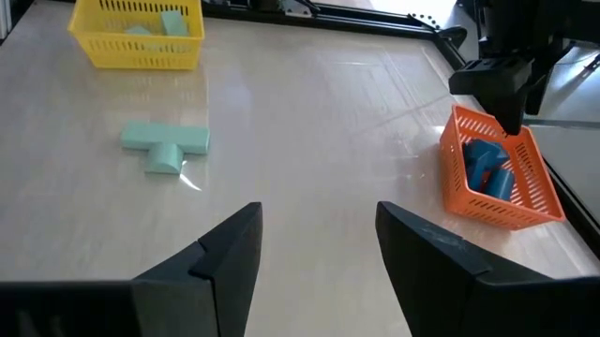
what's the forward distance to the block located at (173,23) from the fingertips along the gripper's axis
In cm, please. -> 38.2cm
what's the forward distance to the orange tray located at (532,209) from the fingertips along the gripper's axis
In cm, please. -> 21.5cm
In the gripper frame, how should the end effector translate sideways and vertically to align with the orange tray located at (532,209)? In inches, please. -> 10.2in right, 4.5in down
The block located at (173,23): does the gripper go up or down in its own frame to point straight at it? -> Up
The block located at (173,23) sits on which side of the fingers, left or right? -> Left
